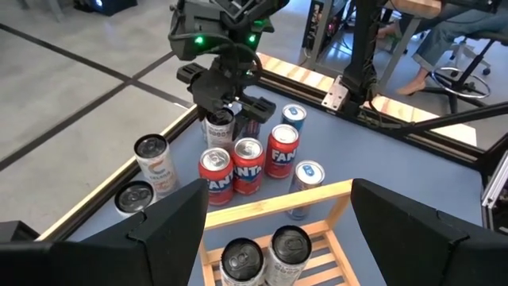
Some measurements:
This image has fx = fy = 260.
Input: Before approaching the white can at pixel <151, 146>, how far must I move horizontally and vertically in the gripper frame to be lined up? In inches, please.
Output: left 8, down 4
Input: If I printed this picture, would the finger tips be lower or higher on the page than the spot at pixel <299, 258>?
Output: higher
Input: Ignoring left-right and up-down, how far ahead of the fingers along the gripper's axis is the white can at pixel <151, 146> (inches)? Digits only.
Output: 12
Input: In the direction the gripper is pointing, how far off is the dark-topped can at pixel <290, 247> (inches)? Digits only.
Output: 7
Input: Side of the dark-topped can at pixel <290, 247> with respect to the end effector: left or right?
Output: right
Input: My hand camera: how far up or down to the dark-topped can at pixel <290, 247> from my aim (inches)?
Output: down 7
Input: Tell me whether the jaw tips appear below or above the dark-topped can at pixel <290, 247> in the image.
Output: above
